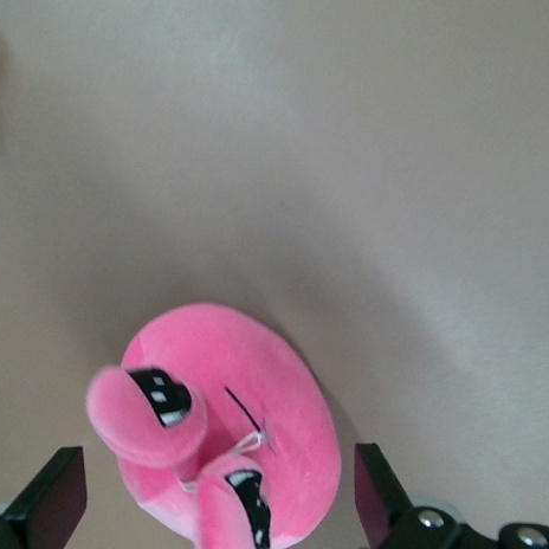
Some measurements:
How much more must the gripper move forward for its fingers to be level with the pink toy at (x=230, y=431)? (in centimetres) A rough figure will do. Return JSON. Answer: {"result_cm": 9}
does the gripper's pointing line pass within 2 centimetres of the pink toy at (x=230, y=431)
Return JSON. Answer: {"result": false}
